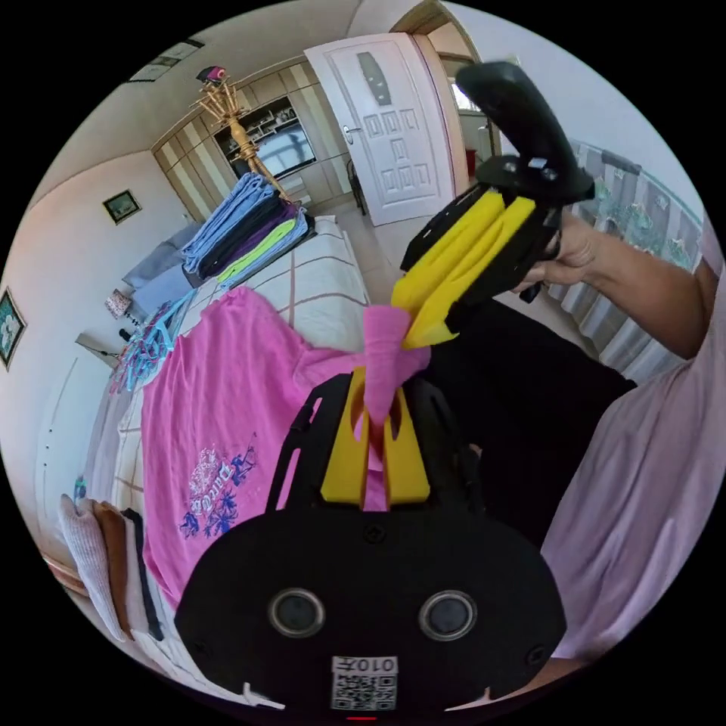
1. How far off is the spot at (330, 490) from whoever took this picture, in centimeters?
6.3 centimetres
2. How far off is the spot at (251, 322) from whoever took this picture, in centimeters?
52.3 centimetres
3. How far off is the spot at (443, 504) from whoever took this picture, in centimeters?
5.7 centimetres
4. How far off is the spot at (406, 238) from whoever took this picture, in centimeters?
192.9 centimetres
